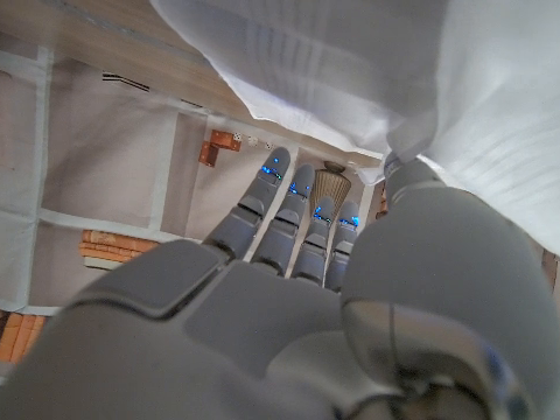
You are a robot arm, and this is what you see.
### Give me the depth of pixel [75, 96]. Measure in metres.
0.424

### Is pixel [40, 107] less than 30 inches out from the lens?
yes

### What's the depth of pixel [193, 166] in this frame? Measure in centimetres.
43.7

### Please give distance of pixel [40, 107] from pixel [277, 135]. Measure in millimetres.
347

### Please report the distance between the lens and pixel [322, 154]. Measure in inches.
16.7

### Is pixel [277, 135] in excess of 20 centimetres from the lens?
yes

